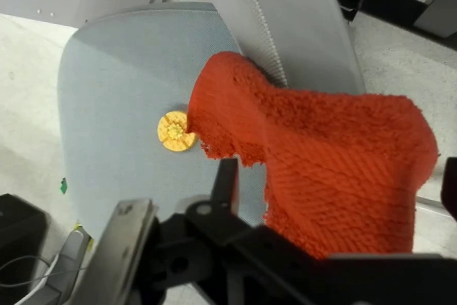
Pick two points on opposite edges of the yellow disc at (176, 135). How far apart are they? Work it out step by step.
True size ~ 7.2 cm
Edge pixels: (166, 113), (184, 150)
Size in the image = sqrt((184 - 166)**2 + (150 - 113)**2) = 41 px
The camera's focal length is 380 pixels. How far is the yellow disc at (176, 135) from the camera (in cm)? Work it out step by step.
Distance from the camera = focal length * true size / size in the image = 380 * 7.2 / 41 = 66.7 cm
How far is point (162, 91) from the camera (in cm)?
67.7
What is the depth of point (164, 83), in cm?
67.4
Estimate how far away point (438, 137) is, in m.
1.019
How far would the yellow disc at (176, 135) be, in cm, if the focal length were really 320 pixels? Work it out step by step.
Distance from the camera = focal length * true size / size in the image = 320 * 7.2 / 41 = 56.2 cm
